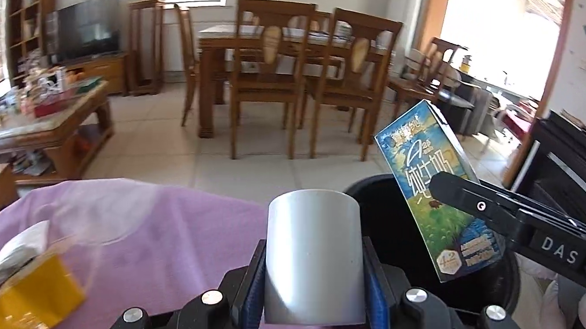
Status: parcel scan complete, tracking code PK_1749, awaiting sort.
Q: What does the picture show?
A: Black robotic grippers work over a cloth-covered surface and a black bin, with a wooden dining table and chairs in the room behind.
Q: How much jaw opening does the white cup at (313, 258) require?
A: 37 mm.
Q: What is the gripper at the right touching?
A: It is touching a colourful box with blue and green artwork.
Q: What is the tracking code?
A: The tracking code is PK_1749.
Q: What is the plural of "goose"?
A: Geese
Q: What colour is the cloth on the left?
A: Purple
